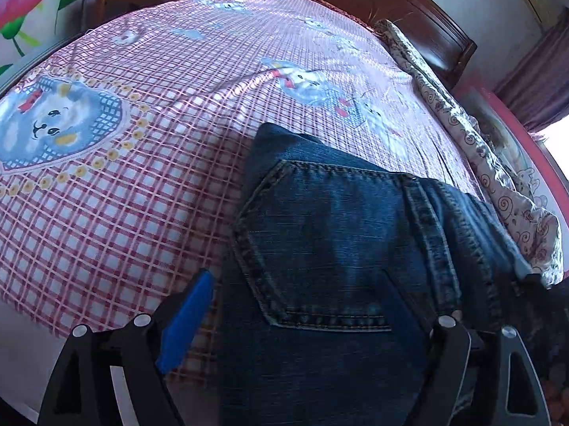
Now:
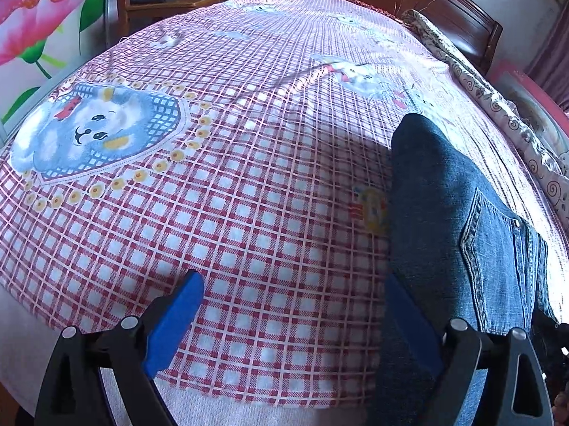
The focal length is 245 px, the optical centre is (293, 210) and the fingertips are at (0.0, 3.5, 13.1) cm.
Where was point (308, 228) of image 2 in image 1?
[215, 227]
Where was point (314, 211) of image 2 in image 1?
[223, 211]
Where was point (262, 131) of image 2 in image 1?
[190, 135]
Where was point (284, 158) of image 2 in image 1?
[204, 162]
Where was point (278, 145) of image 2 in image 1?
[201, 148]
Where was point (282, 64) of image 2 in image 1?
[228, 67]
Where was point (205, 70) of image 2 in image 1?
[153, 71]
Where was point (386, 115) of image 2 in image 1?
[322, 123]
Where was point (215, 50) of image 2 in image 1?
[169, 50]
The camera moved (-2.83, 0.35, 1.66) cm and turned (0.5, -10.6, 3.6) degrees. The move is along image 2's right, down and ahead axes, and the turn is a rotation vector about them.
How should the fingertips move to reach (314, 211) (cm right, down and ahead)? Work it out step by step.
Same point in image 1: (223, 211)
Lens distortion: small
Corrected for the turn = (223, 211) rotated by (-0.5, 10.6, -3.6) degrees = (270, 216)
Parallax in x = 270 - 314 = -44 px
Pixels from centre = 270 - 293 = -23 px
Depth = (focal length * move right - pixels from centre * move ahead) / parallax = (245 * (-2.83) - (-23) * 1.66) / (-44) = (-693.35 - (-38.18)) / (-44) = -655.17 / (-44) = 14.9 cm
Right of the camera = (x - centre x) * depth / focal length = (314 - 293) * 14.9 / 245 = 1.3 cm
Down from the camera = (y - centre y) * depth / focal length = (211 - 210) * 14.9 / 245 = 0.1 cm
Offset = (right, down, depth) - fingertips = (1.3, 0.1, 14.9) - (0.0, 3.5, 13.1) = (1.3, -3.4, 1.8) cm
Between the fingers? no
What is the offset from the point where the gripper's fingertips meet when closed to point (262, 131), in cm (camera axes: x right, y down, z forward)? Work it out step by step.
Same point in image 1: (190, 135)
Lens distortion: too large to triangulate
Depth by eye ~ 16.9 cm
Right of the camera ~ -2.2 cm
Down from the camera ~ -5.7 cm
Offset = (right, down, depth) - fingertips = (-2.2, -5.7, 16.9) - (0.0, 3.5, 13.1) = (-2.2, -9.2, 3.8) cm
Between the fingers? no
